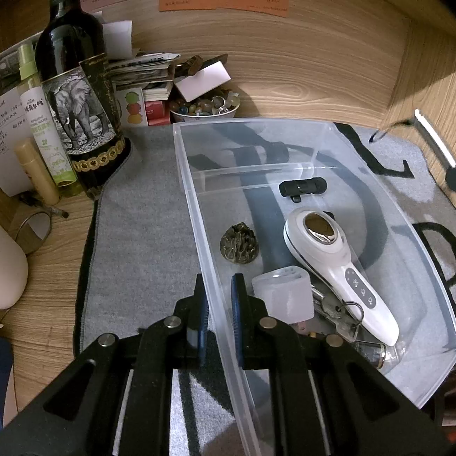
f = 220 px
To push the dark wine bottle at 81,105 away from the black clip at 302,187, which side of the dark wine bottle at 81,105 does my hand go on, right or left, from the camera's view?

Right

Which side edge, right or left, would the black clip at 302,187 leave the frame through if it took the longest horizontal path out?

Left

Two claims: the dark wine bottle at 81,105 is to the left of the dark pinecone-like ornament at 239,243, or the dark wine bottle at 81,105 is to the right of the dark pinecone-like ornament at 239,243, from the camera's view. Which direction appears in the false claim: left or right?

Right

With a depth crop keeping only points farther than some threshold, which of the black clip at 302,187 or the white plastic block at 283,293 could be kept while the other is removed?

The black clip

